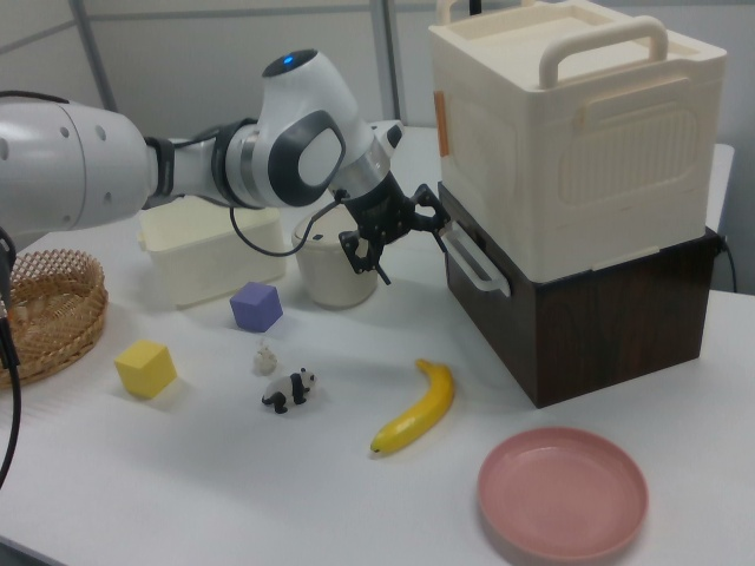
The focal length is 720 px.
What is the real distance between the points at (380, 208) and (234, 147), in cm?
20.5
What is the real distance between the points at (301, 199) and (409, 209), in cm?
20.4
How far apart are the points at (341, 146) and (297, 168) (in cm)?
6.9
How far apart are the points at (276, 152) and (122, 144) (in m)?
0.187
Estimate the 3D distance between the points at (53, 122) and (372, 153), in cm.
38.4
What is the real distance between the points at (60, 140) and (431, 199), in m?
0.496
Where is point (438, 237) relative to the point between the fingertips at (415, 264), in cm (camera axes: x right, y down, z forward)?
2.9, -3.7, -3.1
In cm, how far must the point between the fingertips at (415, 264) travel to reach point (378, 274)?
5.8
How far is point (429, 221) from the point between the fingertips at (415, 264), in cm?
6.9
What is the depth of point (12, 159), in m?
0.549
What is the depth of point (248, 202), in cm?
82.6
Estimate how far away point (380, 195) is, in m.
0.898
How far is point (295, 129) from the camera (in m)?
0.774
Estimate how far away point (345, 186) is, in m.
0.875
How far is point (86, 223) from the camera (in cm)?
61.9
